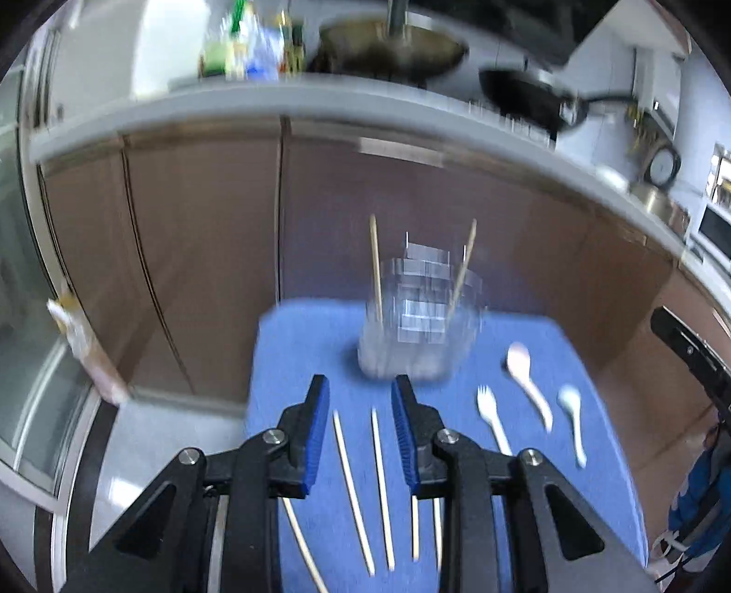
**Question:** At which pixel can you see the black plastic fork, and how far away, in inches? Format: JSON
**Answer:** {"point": null, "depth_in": null}

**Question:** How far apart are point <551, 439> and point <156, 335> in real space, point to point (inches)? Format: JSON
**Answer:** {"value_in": 30}

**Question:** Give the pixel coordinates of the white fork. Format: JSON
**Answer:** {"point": [492, 419]}

